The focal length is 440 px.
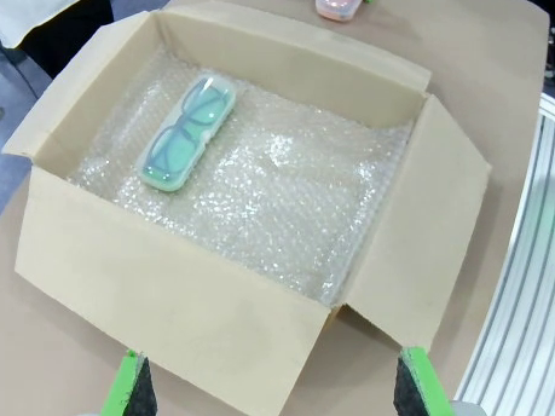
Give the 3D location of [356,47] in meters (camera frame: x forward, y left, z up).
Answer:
(0.491, -0.093, 0.189)

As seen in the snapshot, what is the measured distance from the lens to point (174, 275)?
381 millimetres

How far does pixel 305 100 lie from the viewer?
1.773ft

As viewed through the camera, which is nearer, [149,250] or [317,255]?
[149,250]

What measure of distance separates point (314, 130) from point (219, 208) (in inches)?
6.01

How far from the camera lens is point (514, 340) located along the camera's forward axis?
565mm

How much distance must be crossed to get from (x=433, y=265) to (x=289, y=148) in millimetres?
220

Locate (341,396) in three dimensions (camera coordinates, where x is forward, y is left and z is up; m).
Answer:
(0.411, -0.066, -0.188)

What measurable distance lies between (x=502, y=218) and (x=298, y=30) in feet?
1.10

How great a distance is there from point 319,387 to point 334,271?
0.12 meters

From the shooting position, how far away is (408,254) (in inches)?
15.09

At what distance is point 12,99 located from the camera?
5.820 ft

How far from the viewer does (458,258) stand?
16.80 inches

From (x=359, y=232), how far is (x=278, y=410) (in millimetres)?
205

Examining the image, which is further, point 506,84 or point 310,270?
point 506,84

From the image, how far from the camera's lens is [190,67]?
568mm

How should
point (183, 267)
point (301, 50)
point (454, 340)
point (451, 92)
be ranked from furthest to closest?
point (451, 92), point (301, 50), point (454, 340), point (183, 267)

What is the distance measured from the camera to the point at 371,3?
2.131 feet

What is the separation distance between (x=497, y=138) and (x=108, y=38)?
534 mm

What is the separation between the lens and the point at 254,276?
36.2cm

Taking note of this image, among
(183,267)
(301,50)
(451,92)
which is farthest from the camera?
(451,92)

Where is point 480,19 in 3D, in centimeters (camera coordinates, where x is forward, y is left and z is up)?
(63.9, -34.1, 31.9)

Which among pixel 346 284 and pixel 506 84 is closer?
pixel 346 284
